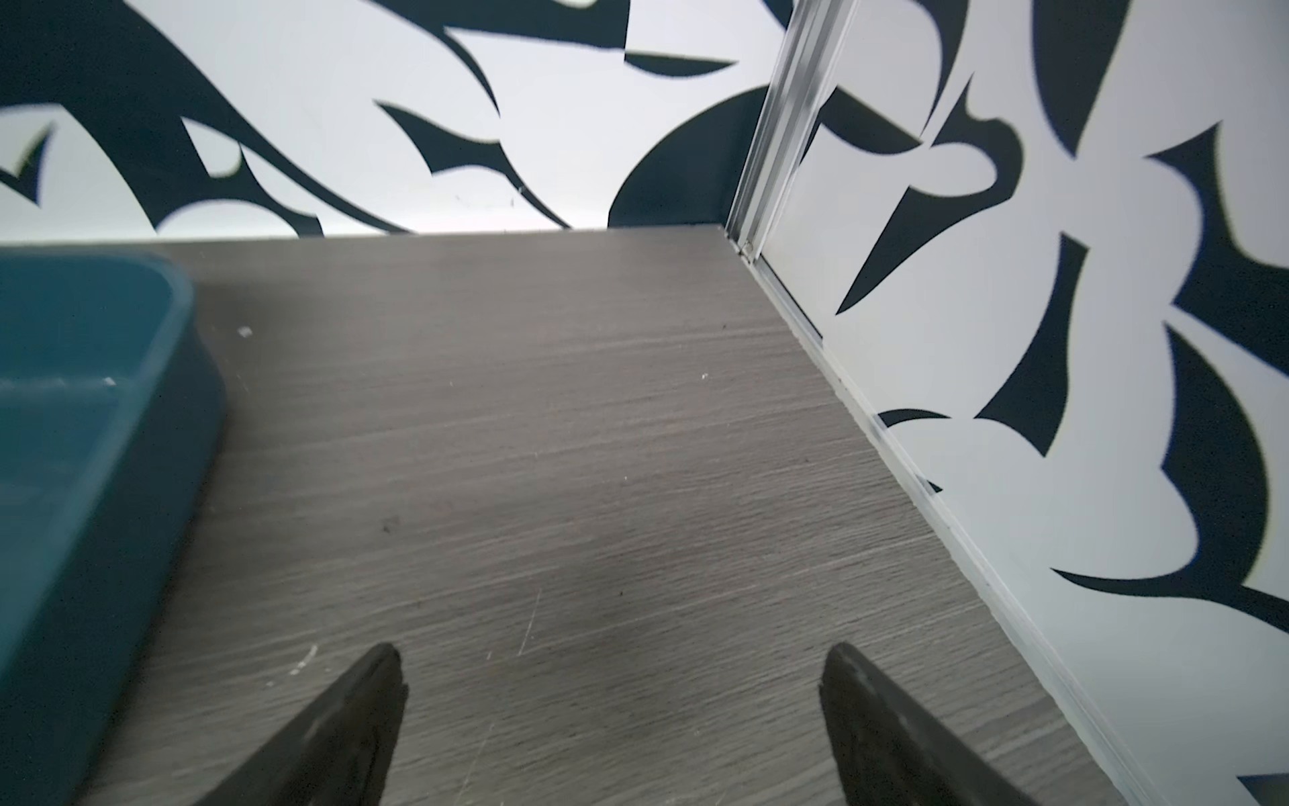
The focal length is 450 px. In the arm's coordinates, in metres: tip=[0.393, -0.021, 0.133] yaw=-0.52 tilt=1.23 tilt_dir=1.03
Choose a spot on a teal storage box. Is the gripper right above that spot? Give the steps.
Teal storage box: at (109, 376)
Going straight down, the gripper lands at: (601, 760)
Offset right in the image: about -0.272 m
Offset up in the image: about 0.146 m
Image right, in the arm's axes = (cos(yaw), sin(yaw)) = (cos(-0.52), sin(-0.52)) = (0.868, -0.497)
Image up, in the arm's axes = (-sin(yaw), cos(yaw)) = (0.497, 0.868)
Move = offset right * image right + offset up * image up = -0.272 * (0.868, -0.497) + 0.146 * (0.497, 0.868) = (-0.164, 0.262) m
New position = tip + move = (0.393, -0.021) + (-0.164, 0.262) = (0.229, 0.241) m
Length of the move = sqrt((-0.164)^2 + 0.262^2) = 0.309 m
Lined up (within 0.02 m)? 0.309 >= 0.02, so no
